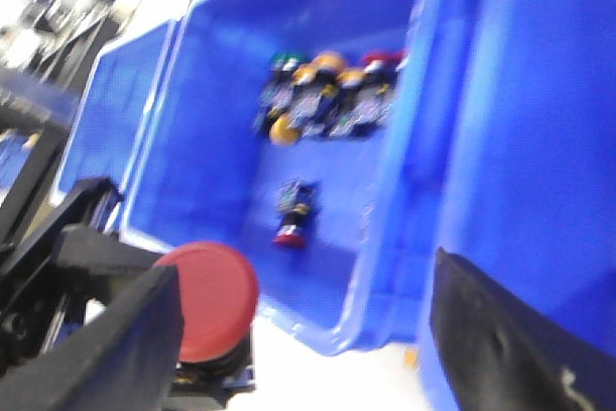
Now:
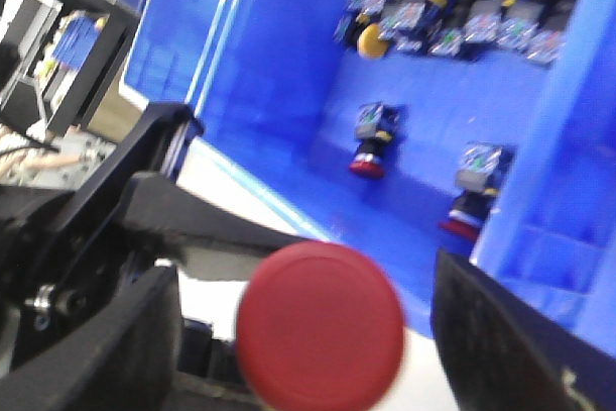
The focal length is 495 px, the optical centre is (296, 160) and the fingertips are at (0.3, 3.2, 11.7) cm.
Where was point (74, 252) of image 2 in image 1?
[16, 289]
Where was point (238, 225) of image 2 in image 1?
[148, 256]
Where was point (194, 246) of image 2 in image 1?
[113, 276]
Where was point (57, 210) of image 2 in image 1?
[3, 261]
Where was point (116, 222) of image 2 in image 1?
[50, 263]
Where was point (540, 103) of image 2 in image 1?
[386, 153]
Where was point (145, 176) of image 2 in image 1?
[73, 228]
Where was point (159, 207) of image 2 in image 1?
[85, 249]
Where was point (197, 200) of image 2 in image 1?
[115, 242]
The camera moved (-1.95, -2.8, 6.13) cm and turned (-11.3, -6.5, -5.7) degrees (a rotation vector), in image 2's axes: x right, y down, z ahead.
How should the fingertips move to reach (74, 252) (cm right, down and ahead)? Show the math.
Same point in image 1: (16, 289)
Lens distortion: small
Without the rotation = (16, 289) rotated by (11.3, 6.5, 5.7) degrees = (86, 161)
Disparity in y = 161 - 252 = -91 px
Pixels from centre = 161 - 160 = 1 px
Depth = (focal length * move down - pixels from centre * move ahead) / disparity = (495 * (-2.8) - 1 * 6.13) / (-91) = (-1386 - 6.13) / (-91) = -1392.13 / (-91) = 15.3 cm
Right of the camera = (x - centre x) * depth / focal length = (74 - 296) * 15.3 / 495 = -6.9 cm
Down from the camera = (y - centre y) * depth / focal length = (252 - 160) * 15.3 / 495 = 2.8 cm
From the fingertips = (right, down, depth) - fingertips = (-6.9, 2.8, 15.3) - (0.3, 3.2, 11.7) = (-7.2, -0.4, 3.6) cm
Is that point where the fingertips would close? no
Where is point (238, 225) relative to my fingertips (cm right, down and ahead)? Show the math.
Same point in image 1: (148, 256)
Lens distortion: small
Without the rotation = (148, 256) rotated by (11.3, 6.5, 5.7) degrees = (206, 144)
Disparity in y = 144 - 225 = -81 px
Pixels from centre = 144 - 160 = -16 px
Depth = (focal length * move down - pixels from centre * move ahead) / disparity = (495 * (-2.8) - (-16) * 6.13) / (-81) = (-1386 - (-98.08)) / (-81) = -1287.92 / (-81) = 15.9 cm
Right of the camera = (x - centre x) * depth / focal length = (238 - 296) * 15.9 / 495 = -1.9 cm
Down from the camera = (y - centre y) * depth / focal length = (225 - 160) * 15.9 / 495 = 2.1 cm
From the fingertips = (right, down, depth) - fingertips = (-1.9, 2.1, 15.9) - (0.3, 3.2, 11.7) = (-2.2, -1.1, 4.2) cm
Is that point where the fingertips would close? no
